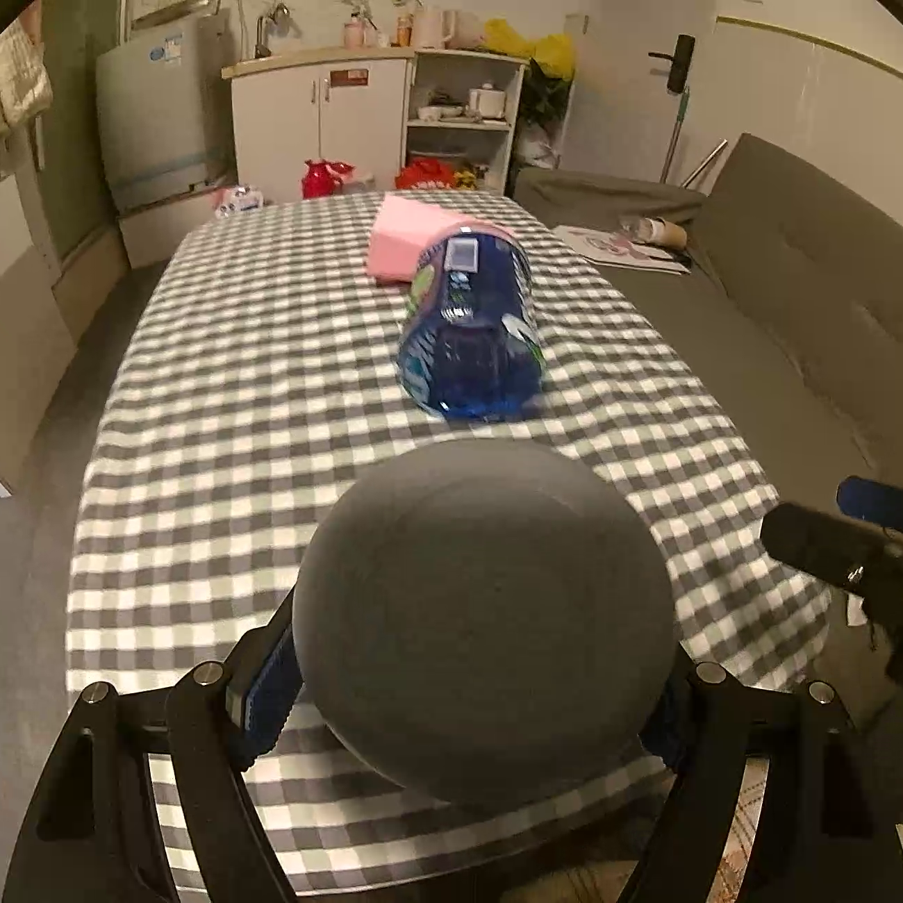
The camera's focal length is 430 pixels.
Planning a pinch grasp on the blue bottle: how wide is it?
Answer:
5.9 cm
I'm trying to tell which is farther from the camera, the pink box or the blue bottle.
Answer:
the pink box
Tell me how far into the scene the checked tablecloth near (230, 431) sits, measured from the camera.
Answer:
20.0 cm
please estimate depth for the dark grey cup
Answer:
7.2 cm
